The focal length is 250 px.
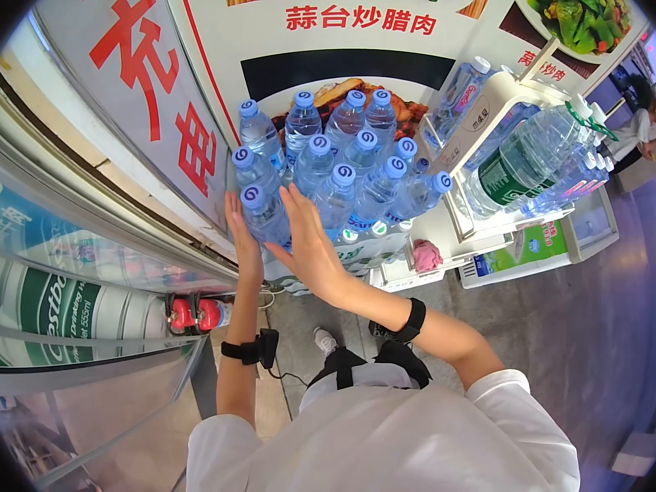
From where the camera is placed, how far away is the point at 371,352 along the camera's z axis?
1.353 meters

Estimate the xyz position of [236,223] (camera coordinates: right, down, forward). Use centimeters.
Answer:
(-13.9, -3.5, 36.5)

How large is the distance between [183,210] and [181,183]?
4.9 cm

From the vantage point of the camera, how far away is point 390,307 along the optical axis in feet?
1.048

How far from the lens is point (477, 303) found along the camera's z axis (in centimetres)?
148.5

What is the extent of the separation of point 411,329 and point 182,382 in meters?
1.485

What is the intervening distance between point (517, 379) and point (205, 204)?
47.3 cm

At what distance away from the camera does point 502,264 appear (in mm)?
1015

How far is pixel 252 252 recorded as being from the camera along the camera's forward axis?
0.376 m

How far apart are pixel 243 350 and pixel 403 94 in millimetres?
544

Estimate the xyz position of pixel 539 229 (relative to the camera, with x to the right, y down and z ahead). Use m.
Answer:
(0.829, -0.065, 0.728)

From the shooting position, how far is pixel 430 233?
2.484 feet

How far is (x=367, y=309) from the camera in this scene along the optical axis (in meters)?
0.320

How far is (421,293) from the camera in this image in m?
1.468

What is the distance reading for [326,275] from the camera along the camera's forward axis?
0.320 metres

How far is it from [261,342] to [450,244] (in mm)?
641

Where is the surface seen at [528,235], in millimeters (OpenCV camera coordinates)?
(814, -44, 788)
